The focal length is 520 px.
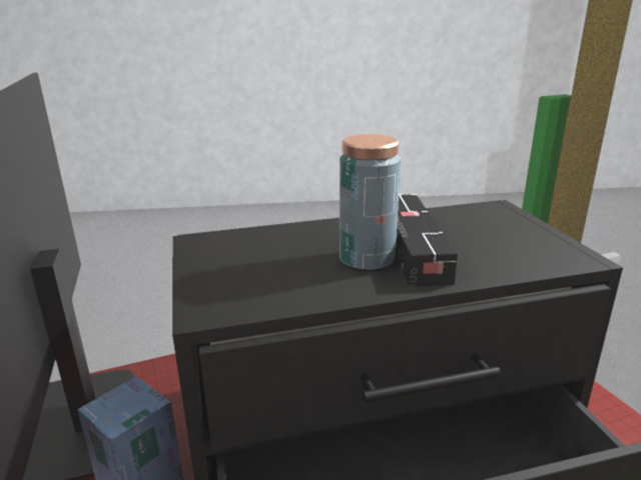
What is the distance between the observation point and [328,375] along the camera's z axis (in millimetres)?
533

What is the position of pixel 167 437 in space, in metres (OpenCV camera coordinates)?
(-0.167, 0.217, 0.569)

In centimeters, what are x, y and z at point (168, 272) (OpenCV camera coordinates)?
(-81.0, 17.4, 277.5)

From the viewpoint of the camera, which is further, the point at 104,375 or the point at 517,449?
the point at 104,375

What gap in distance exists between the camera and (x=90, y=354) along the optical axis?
2124mm

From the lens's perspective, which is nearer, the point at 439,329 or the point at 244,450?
the point at 439,329

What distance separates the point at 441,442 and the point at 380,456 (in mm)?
91

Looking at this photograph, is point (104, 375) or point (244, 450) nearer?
point (244, 450)

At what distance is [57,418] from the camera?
2.581ft

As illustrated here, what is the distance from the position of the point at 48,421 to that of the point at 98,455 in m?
0.288

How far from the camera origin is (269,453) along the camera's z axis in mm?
710

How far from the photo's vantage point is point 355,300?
1.757 ft

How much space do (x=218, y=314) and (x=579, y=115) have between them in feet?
6.601

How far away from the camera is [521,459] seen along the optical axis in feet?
2.281

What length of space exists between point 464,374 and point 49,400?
2.146 feet

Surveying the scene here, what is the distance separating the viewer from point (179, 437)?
0.762 metres

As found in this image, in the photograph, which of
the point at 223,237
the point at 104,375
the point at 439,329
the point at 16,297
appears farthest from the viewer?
the point at 104,375

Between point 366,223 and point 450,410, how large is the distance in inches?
14.94

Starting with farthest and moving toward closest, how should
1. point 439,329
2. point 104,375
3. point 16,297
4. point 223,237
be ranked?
point 104,375 → point 223,237 → point 16,297 → point 439,329

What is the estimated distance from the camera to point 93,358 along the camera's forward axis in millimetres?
2100

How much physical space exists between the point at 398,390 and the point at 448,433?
27.3cm

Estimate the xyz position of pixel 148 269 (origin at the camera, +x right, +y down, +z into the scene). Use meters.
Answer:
(-0.928, 0.160, 2.810)

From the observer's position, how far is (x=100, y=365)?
2.058 m
